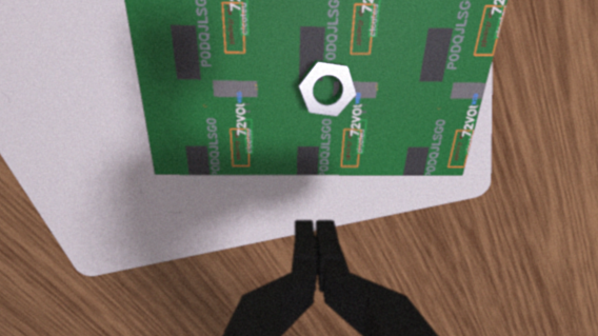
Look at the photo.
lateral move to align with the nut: Right 0.018 meters
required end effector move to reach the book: Left 0.005 meters; up 0.080 meters; forward 0.079 meters
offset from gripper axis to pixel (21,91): Left 0.174 meters; up 0.035 meters
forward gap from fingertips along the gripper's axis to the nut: 0.070 meters
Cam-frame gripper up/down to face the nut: Up
